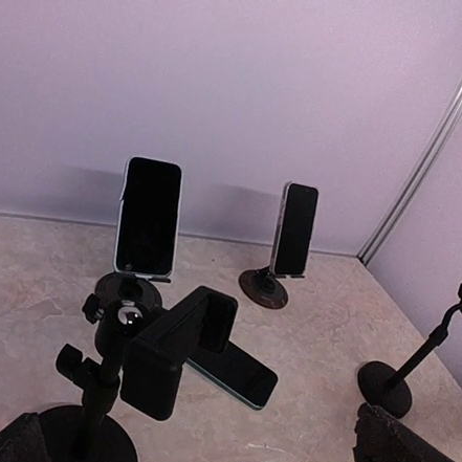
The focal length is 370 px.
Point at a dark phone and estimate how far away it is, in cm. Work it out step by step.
Position in the image: (291, 240)
Edge pixels: (285, 275), (302, 186)
Apparent size = √((302 - 285)² + (275 - 186)²) = 91 px
Physical size ≈ 14.5 cm
Depth = focal length · physical size / apparent size = 370 · 14.5 / 91 = 59.0 cm
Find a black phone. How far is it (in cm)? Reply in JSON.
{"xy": [233, 369], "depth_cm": 45.6}
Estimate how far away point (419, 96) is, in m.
0.68
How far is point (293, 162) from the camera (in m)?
0.69
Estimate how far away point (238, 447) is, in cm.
36.9
